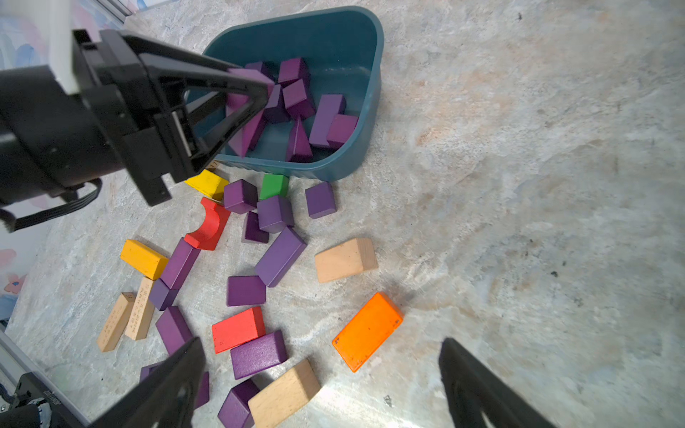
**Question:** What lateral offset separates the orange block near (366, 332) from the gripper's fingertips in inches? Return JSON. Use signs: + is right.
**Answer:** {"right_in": 1.3}

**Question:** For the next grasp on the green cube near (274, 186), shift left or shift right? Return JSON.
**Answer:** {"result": "left"}

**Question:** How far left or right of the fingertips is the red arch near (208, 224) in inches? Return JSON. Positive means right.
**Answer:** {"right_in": -6.4}

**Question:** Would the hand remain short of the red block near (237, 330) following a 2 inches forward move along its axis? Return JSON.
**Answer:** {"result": true}

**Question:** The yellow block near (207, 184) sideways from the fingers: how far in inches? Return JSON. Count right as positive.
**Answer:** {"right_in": -6.7}

